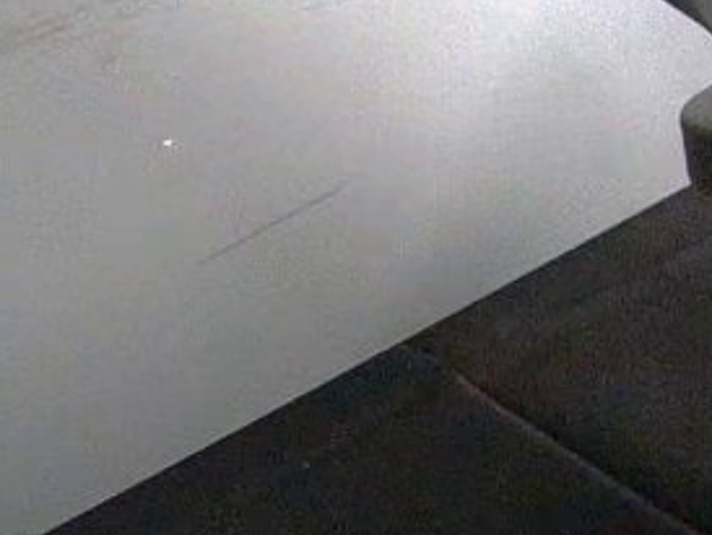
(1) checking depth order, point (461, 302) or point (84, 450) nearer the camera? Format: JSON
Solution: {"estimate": "point (84, 450)"}
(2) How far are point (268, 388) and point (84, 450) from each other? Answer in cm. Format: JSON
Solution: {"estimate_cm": 14.7}
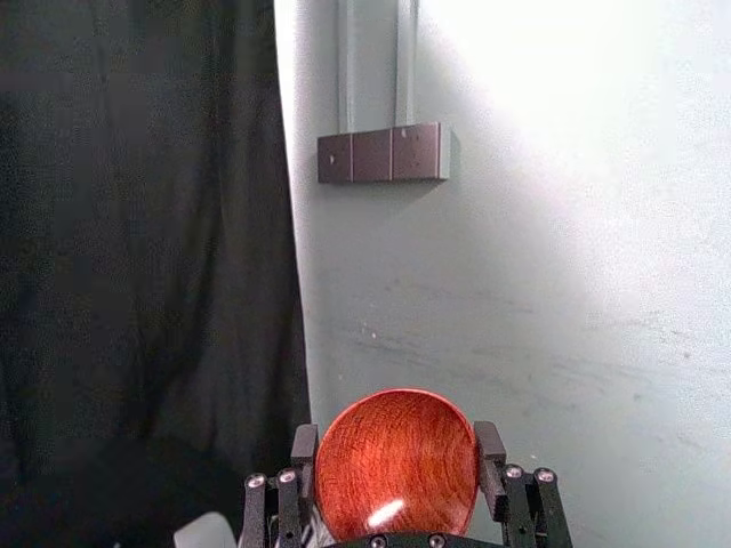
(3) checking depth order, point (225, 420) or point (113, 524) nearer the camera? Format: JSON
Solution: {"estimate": "point (113, 524)"}
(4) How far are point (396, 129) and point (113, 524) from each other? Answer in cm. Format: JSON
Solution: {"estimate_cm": 73.2}
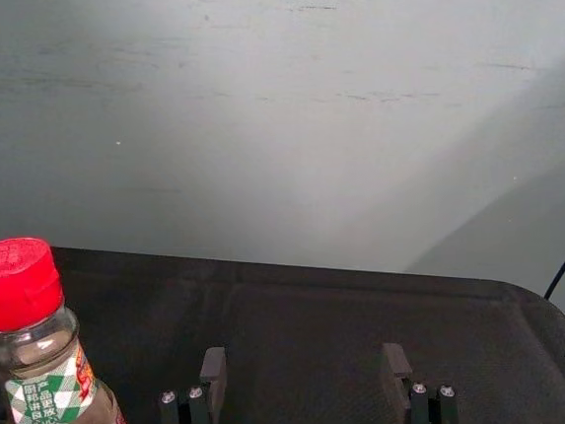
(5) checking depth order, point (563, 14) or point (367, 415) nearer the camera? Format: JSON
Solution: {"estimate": "point (367, 415)"}
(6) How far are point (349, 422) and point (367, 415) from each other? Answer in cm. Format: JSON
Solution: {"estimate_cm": 1.5}
